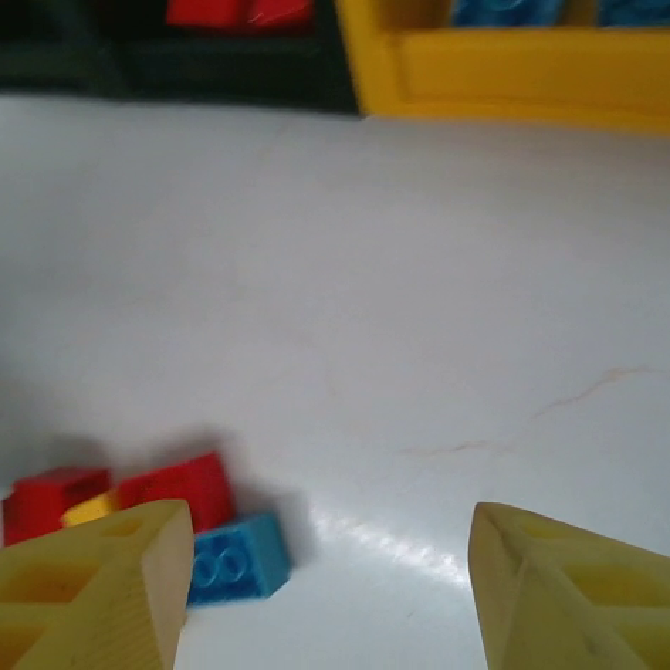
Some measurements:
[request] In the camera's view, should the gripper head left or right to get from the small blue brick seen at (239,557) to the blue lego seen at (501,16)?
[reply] right
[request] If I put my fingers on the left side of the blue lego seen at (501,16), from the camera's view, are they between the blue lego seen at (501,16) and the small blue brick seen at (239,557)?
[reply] yes
